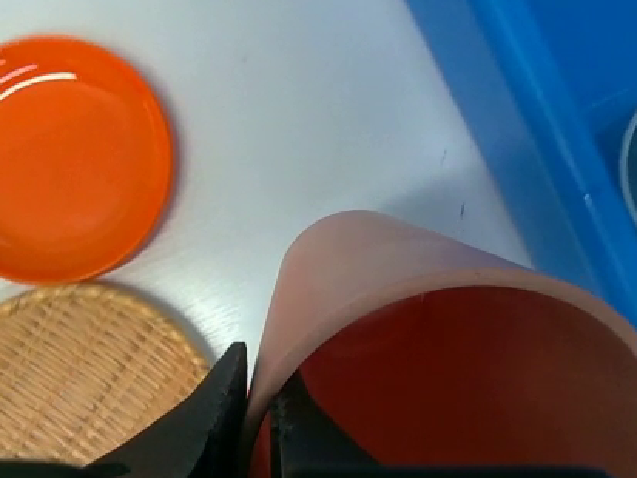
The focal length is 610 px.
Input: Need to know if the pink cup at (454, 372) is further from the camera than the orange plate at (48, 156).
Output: nope
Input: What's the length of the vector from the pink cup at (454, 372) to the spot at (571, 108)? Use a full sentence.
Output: In the real scene, the pink cup at (454, 372) and the spot at (571, 108) are separated by 11.9 centimeters, point to point.
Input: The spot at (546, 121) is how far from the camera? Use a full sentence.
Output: The distance from the camera to the spot at (546, 121) is 24.5 centimeters.
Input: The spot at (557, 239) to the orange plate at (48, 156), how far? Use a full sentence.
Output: The straight-line distance between the spot at (557, 239) and the orange plate at (48, 156) is 29.4 centimeters.
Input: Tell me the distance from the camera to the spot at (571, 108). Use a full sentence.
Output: Judging by eye, the spot at (571, 108) is 24.6 centimeters from the camera.
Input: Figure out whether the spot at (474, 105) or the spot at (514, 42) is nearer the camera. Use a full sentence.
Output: Comparing the spot at (514, 42) with the spot at (474, 105), the nearer to the camera is the spot at (514, 42).
